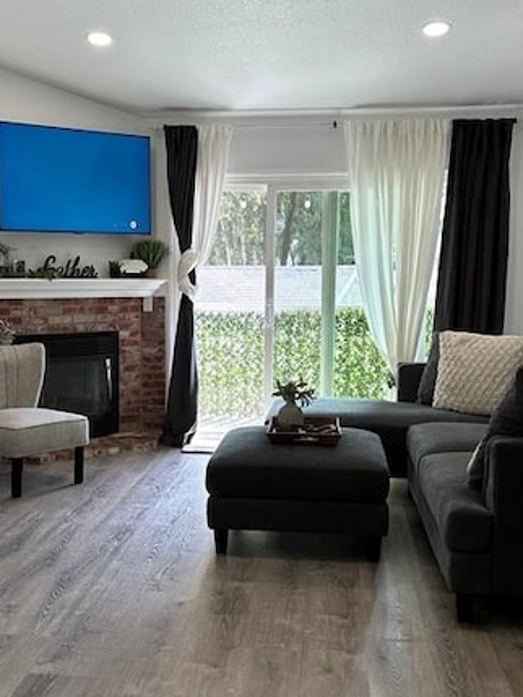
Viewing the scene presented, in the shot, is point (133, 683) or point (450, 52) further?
point (450, 52)

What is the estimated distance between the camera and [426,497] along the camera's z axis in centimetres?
400

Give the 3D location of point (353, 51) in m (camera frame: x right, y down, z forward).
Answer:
(0.56, -1.85, 5.74)

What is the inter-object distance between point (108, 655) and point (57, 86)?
4.52m

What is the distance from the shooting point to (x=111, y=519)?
4776 mm

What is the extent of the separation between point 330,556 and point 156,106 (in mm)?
3889

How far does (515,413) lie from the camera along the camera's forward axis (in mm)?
3424

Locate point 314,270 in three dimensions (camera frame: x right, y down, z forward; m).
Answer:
(0.39, -0.59, 6.92)

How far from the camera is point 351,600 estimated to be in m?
3.64

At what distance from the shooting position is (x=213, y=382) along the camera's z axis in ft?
23.1

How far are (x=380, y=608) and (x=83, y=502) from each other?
2.13 metres

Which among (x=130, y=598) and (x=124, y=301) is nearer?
(x=130, y=598)

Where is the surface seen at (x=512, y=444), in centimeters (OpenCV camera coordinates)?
(90, 35, 333)

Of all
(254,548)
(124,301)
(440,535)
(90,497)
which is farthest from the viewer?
(124,301)

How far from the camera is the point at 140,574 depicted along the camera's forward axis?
3.91 m

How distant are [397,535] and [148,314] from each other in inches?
119

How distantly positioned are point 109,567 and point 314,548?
0.98m

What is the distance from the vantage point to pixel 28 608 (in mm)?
3480

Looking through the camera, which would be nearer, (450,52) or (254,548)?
(254,548)

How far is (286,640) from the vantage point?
3.22 metres

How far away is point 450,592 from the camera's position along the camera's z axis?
362 centimetres

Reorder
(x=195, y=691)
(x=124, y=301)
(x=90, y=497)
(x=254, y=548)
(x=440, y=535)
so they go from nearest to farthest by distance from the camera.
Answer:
(x=195, y=691) → (x=440, y=535) → (x=254, y=548) → (x=90, y=497) → (x=124, y=301)

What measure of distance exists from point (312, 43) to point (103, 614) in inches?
148
